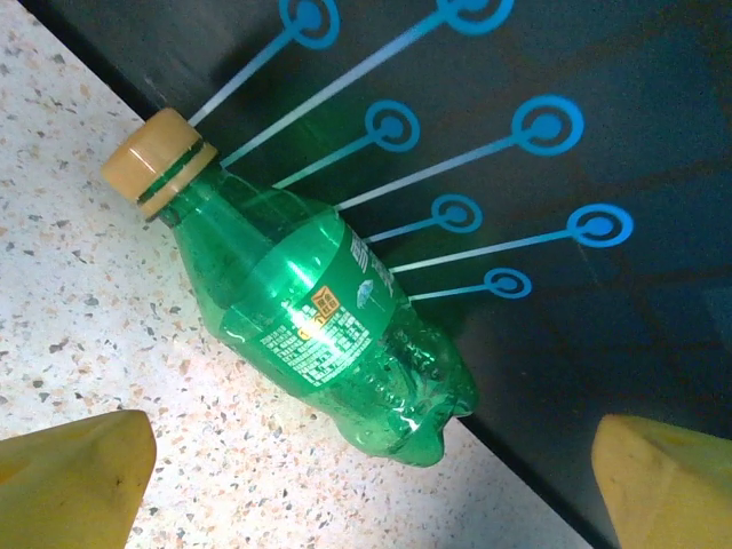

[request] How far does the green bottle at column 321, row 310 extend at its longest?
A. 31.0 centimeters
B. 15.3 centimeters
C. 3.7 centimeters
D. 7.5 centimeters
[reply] B
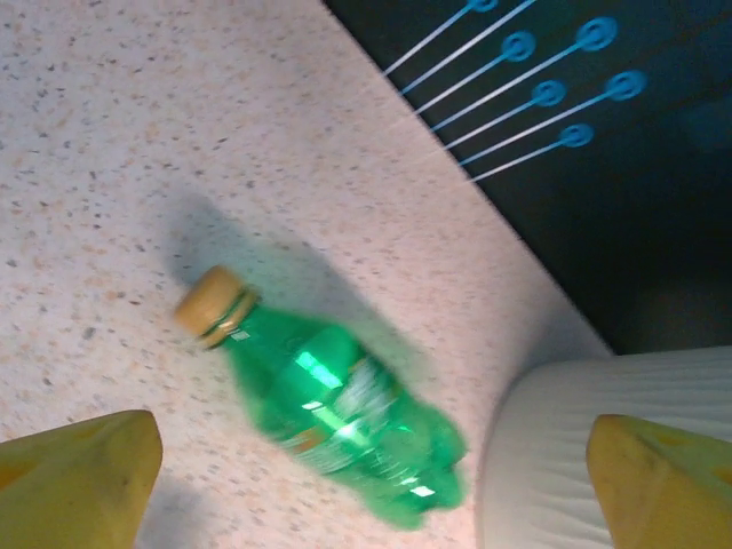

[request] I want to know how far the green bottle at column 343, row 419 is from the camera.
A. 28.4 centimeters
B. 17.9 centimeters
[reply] B
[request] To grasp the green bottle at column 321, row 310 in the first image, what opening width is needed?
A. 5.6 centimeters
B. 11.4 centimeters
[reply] A
